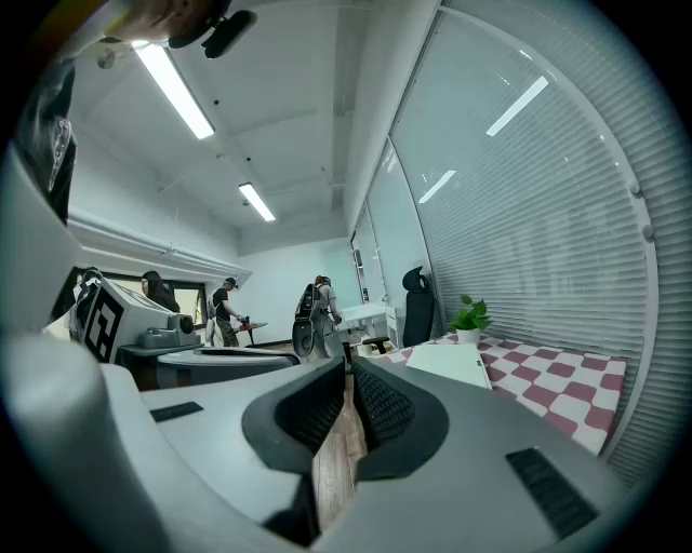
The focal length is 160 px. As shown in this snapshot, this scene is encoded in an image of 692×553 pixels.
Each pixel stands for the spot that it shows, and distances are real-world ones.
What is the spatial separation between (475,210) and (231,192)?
368.6 centimetres

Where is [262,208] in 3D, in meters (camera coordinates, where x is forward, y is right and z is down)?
(2.676, -1.574, -1.246)

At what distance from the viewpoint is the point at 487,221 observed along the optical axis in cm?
58.7

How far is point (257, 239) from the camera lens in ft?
13.323

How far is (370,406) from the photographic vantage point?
79 millimetres

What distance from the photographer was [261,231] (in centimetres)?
408.0

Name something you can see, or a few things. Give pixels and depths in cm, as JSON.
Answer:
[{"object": "folder", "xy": [451, 363], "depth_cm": 42.7}]

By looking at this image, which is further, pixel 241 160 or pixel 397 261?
pixel 241 160

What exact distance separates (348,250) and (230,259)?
3.068m

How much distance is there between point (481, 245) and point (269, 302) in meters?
4.299

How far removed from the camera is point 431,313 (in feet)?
2.917

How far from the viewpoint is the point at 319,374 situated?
0.079m

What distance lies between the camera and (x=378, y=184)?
5.593 ft

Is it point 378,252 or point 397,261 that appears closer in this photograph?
point 397,261

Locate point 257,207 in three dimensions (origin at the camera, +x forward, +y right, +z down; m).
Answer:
(2.596, -1.619, -1.240)

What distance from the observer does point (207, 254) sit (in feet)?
8.980

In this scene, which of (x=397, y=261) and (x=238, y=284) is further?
(x=238, y=284)

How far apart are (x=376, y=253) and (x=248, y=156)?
2.560m
